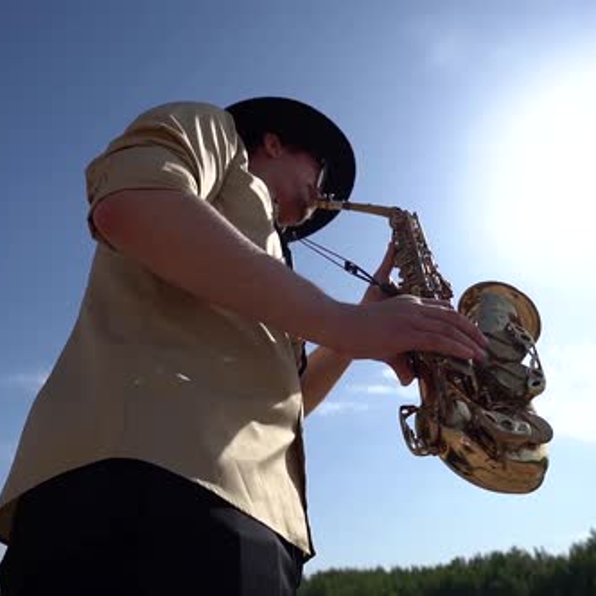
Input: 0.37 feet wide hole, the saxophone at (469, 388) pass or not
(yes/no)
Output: No.
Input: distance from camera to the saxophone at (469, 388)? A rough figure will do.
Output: Approx. 4 feet.
